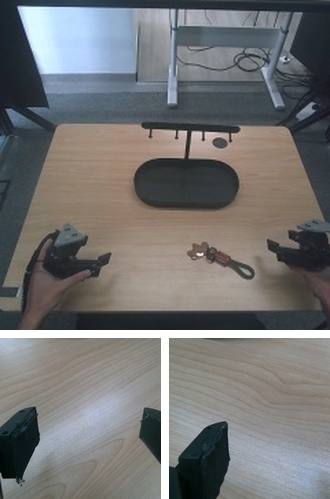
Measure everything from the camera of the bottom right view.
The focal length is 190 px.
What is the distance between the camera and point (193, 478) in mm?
69

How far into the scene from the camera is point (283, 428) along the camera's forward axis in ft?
0.499

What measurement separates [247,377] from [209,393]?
4.0cm

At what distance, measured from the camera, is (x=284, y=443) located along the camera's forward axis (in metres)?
0.146

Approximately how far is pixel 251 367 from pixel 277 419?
0.219 feet

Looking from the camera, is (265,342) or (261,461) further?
(265,342)

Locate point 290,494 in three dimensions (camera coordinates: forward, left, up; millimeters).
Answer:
(126, -28, -51)

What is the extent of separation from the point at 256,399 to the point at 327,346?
9.7 cm

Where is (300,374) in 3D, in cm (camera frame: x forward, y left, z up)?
(17.8, -4.9, 4.2)

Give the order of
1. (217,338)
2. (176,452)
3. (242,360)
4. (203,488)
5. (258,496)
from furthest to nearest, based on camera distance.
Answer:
1. (217,338)
2. (242,360)
3. (176,452)
4. (258,496)
5. (203,488)

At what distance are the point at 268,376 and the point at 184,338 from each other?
120 mm

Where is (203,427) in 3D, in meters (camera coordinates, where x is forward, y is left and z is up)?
(0.166, 0.038, -0.007)

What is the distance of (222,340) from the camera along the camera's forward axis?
223 millimetres

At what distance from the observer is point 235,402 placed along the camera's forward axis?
17.4 cm

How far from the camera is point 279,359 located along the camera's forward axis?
0.193 metres

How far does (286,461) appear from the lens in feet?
0.452

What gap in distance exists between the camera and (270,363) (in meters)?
0.192

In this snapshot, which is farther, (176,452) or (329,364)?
(329,364)

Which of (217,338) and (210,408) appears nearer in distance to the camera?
(210,408)

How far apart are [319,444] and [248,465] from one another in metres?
0.056

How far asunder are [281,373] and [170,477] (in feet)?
0.472

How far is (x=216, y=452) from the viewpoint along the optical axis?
80 mm

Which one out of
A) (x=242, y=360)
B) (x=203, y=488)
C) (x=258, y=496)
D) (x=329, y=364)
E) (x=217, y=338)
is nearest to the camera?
(x=203, y=488)
